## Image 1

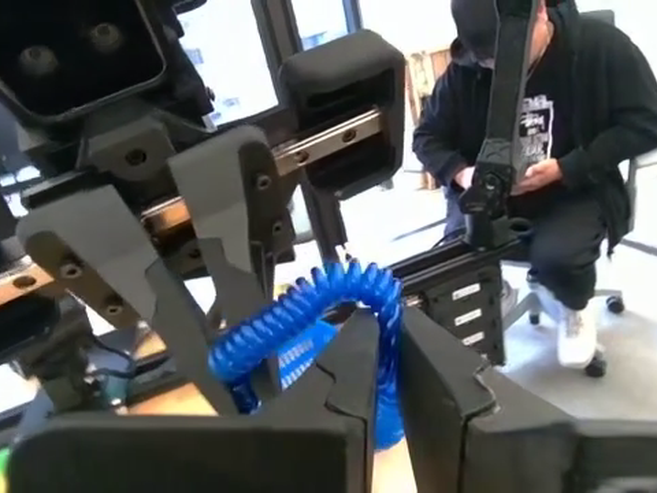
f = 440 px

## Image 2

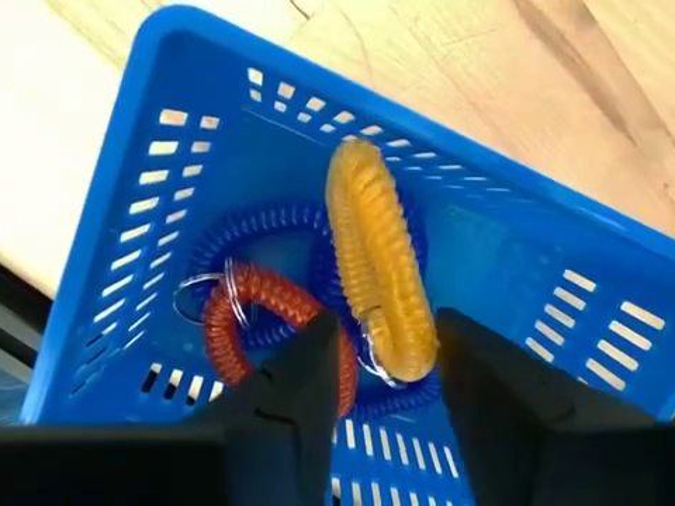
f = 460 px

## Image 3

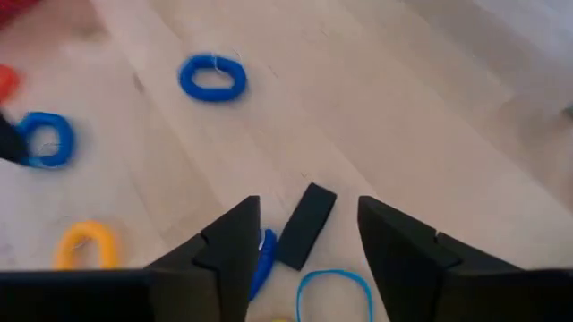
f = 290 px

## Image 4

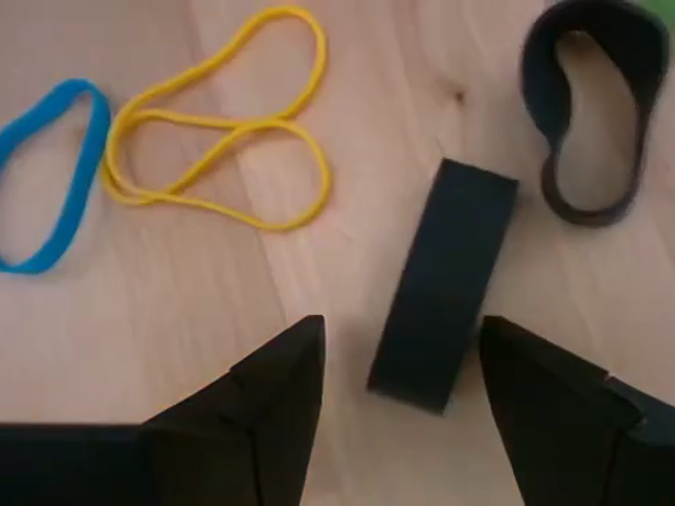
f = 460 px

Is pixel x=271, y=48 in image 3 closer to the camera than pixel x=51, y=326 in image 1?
nope
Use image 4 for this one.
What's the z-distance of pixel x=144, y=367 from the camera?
0.134 metres
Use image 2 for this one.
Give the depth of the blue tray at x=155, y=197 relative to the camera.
0.111 metres
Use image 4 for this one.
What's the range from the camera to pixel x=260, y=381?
0.071 metres
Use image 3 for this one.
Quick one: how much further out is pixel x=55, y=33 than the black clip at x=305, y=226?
0.093 metres
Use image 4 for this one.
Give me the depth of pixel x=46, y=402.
0.142 metres
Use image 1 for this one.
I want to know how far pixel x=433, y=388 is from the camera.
0.071 metres
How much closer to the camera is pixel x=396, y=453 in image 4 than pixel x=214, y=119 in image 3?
0.124 metres
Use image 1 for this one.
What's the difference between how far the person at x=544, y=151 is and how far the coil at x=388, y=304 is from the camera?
1.134 metres
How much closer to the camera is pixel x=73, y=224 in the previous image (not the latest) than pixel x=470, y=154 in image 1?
1.172 metres
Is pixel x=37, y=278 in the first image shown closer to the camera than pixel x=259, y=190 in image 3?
yep
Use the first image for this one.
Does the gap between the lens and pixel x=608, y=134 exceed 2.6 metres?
nope
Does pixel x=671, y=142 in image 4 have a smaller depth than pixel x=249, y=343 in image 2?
yep
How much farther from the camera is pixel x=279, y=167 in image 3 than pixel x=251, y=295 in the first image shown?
0.092 metres
